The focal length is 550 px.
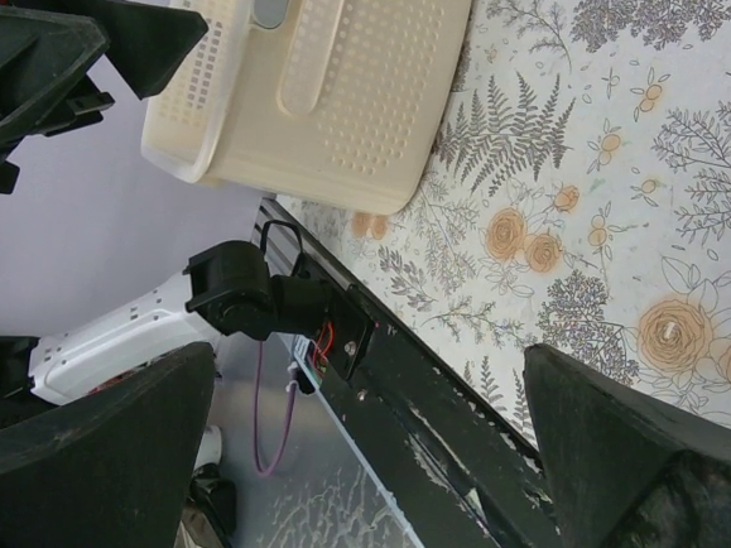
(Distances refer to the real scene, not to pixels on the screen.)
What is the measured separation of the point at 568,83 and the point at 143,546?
384mm

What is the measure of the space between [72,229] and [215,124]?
47.2cm

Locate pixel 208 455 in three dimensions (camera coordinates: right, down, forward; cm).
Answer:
(-23.3, 27.0, 81.0)

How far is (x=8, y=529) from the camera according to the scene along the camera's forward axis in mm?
65

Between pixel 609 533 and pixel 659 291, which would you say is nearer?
pixel 609 533

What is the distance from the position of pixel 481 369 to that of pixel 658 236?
15.8 cm

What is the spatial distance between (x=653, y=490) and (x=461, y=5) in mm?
473

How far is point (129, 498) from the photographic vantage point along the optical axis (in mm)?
96

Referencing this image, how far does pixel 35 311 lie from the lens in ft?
2.562

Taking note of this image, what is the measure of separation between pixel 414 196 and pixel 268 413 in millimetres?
365

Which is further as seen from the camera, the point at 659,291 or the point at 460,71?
the point at 460,71

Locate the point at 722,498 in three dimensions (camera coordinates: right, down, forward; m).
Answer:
(0.042, 0.027, 0.063)

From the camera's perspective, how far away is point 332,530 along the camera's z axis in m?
0.536

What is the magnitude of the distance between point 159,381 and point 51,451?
3.6cm

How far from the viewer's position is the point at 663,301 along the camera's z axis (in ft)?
0.985

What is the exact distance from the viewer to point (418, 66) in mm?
462

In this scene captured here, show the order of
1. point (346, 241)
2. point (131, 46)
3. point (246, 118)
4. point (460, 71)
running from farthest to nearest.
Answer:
point (346, 241), point (460, 71), point (246, 118), point (131, 46)

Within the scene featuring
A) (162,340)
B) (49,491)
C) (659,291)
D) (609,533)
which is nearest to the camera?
(49,491)

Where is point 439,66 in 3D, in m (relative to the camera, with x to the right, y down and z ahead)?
(0.065, -0.180, 0.474)

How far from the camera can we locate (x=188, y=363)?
0.417 feet

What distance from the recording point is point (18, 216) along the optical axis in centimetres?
72.5

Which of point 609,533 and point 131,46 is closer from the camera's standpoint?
point 609,533

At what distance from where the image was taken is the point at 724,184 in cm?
28.3
